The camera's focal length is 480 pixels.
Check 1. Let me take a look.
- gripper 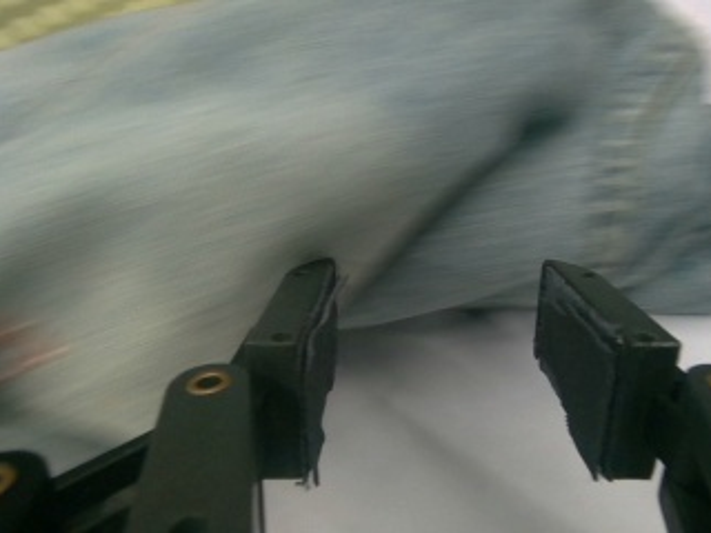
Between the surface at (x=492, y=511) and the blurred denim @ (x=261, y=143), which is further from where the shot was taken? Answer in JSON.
{"estimate": "surface at (x=492, y=511)"}
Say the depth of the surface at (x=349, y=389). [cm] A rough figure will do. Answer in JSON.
{"estimate_cm": 15}
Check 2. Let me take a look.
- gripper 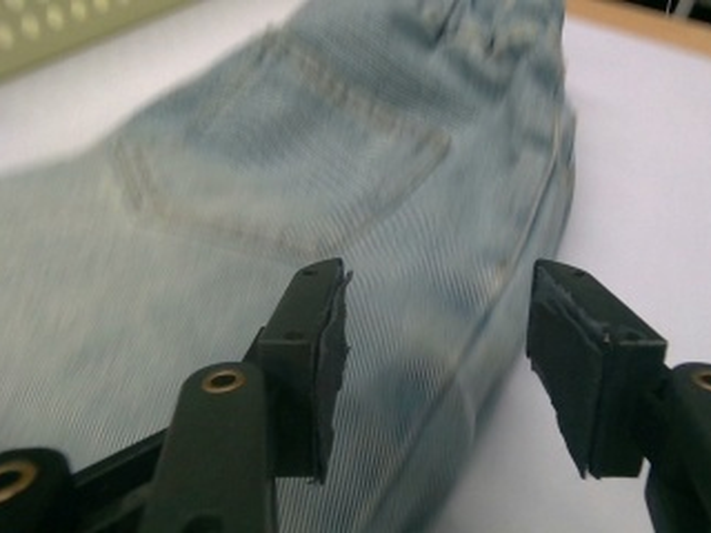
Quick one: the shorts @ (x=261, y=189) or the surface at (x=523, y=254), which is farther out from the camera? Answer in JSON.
{"estimate": "shorts @ (x=261, y=189)"}
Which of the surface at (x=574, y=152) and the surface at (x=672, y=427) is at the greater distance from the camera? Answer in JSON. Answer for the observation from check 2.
{"estimate": "surface at (x=574, y=152)"}
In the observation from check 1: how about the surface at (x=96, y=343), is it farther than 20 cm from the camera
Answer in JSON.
{"estimate": false}
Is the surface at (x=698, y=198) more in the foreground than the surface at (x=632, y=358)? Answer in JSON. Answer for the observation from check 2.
{"estimate": false}
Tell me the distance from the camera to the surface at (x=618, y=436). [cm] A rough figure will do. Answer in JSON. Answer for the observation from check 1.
{"estimate_cm": 7}
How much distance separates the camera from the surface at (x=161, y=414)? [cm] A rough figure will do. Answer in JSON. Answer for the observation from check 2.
{"estimate_cm": 16}
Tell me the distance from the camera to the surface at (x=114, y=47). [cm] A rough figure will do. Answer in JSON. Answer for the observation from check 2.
{"estimate_cm": 32}
